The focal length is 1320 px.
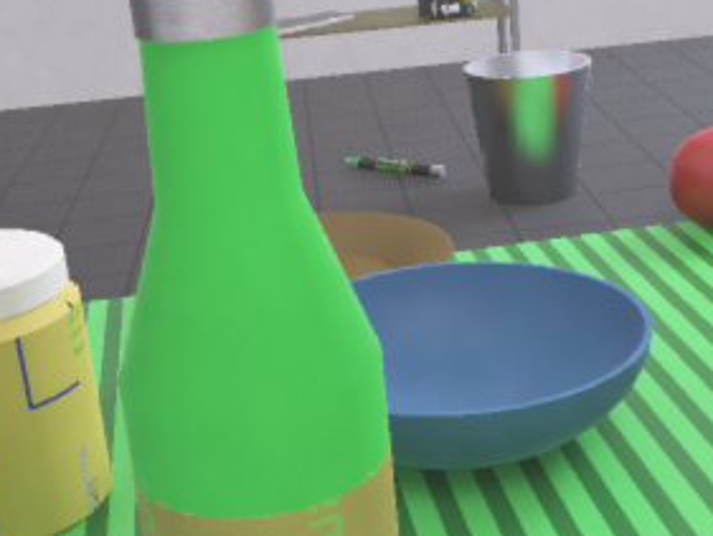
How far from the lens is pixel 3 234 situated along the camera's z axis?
1.692 feet

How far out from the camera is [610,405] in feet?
1.638

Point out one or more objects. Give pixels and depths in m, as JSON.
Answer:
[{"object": "jar", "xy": [13, 372], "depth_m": 0.469}, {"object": "bottle", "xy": [262, 468], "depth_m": 0.276}]

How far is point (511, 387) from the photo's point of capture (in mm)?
580

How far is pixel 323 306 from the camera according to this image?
0.280m

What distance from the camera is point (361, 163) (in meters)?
0.947

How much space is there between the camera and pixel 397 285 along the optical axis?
615 millimetres
